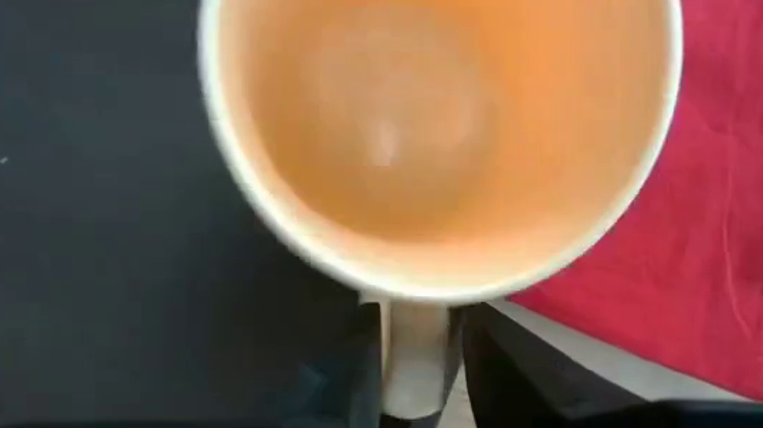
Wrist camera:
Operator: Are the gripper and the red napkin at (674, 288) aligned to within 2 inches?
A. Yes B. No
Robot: B. No
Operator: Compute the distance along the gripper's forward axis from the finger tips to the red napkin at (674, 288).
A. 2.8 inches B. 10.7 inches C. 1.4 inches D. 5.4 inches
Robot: A. 2.8 inches
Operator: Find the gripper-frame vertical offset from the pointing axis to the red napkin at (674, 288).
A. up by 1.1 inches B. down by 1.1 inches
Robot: B. down by 1.1 inches
